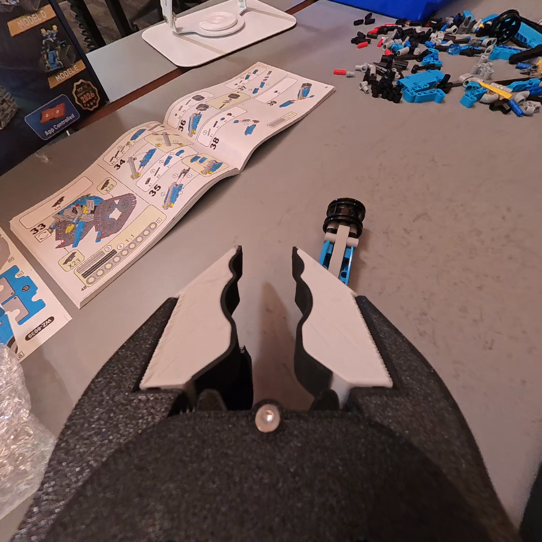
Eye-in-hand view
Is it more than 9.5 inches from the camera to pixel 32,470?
no
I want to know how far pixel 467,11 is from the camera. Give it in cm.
37.2 centimeters from the camera.
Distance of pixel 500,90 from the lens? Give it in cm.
Around 26.1 centimeters.
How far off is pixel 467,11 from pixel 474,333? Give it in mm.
Close to 546 millimeters.
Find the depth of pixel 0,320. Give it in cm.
Close to 17.5 centimeters.
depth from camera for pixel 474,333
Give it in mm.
Depth: 157 millimeters.
